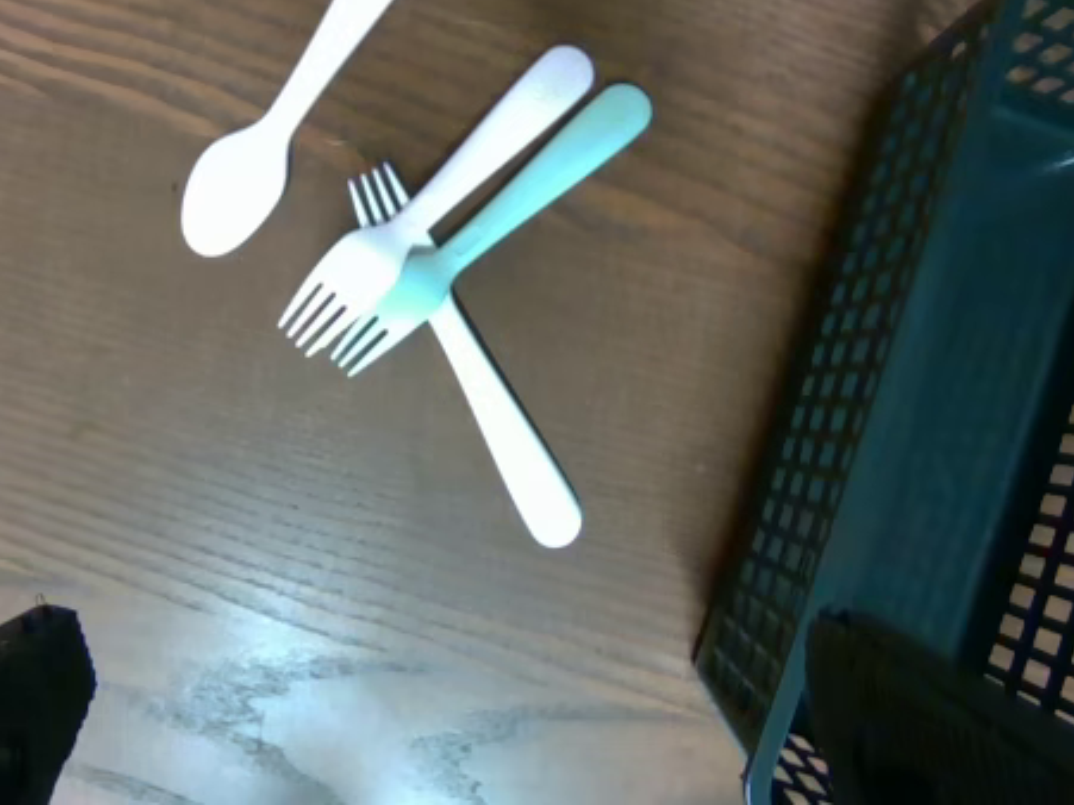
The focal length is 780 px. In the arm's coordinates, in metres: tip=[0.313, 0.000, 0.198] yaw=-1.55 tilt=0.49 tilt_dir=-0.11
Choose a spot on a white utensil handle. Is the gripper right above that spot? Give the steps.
White utensil handle: at (541, 494)
Going straight down, the gripper lands at: (398, 477)
Gap right in the image ≈ 0.056 m
Gap up in the image ≈ -0.006 m
Image right, in the arm's axes = (cos(yaw), sin(yaw)) = (cos(-1.55), sin(-1.55)) = (0.021, -1.000)
Image up, in the arm's axes = (-sin(yaw), cos(yaw)) = (1.000, 0.021)
Move = gap right × image right + gap up × image up = 0.056 × (0.021, -1.000) + (-0.006) × (1.000, 0.021) = (-0.005, -0.056) m
New position = tip + move = (0.313, 0.000) + (-0.005, -0.056) = (0.308, -0.056) m
Length of the move = √((-0.005)² + (-0.056)²) = 0.056 m
Lined up (within 0.02 m)? 0.056 ≥ 0.02, so no
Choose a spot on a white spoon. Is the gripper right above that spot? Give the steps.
White spoon: at (234, 186)
Going straight down, the gripper lands at: (398, 477)
Gap right in the image ≈ -0.064 m
Gap up in the image ≈ 0.111 m
Image right, in the arm's axes = (cos(yaw), sin(yaw)) = (cos(-1.55), sin(-1.55)) = (0.021, -1.000)
Image up, in the arm's axes = (-sin(yaw), cos(yaw)) = (1.000, 0.021)
Move = gap right × image right + gap up × image up = -0.064 × (0.021, -1.000) + 0.111 × (1.000, 0.021) = (0.110, 0.066) m
New position = tip + move = (0.313, 0.000) + (0.110, 0.066) = (0.423, 0.066) m
Length of the move = √(0.110² + 0.066²) = 0.128 m
Lined up (within 0.02 m)? 0.128 ≥ 0.02, so no
